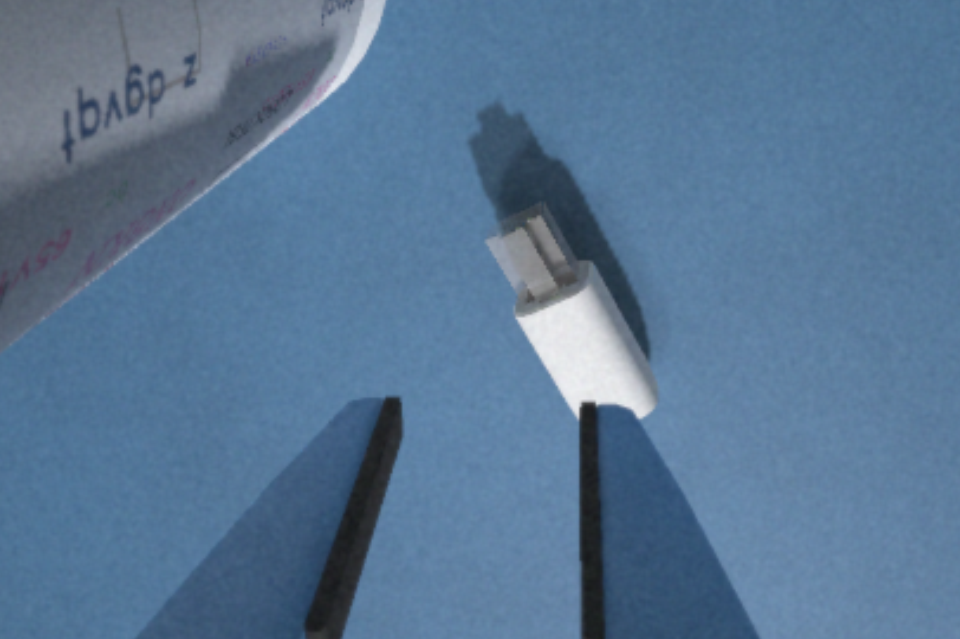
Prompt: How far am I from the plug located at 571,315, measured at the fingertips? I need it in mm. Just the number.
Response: 40

